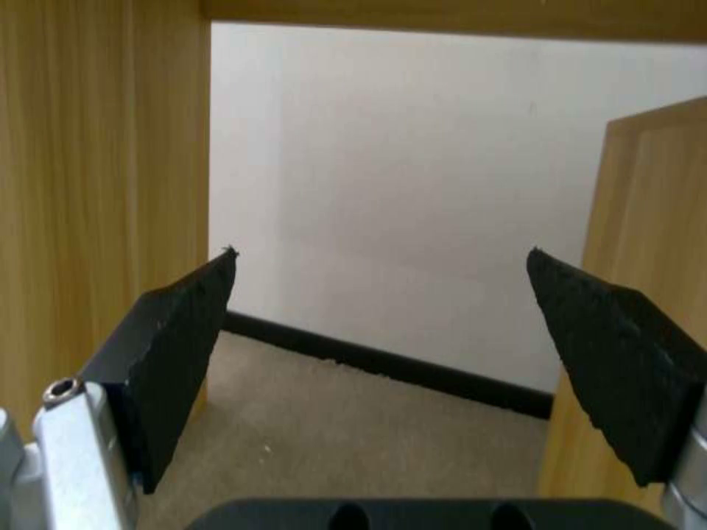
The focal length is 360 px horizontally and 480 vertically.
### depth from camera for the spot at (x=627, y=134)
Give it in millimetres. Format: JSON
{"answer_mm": 454}

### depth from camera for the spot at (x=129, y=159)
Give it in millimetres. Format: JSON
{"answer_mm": 536}

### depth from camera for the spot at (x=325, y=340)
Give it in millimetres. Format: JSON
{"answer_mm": 997}

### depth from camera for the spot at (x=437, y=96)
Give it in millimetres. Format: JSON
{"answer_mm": 819}

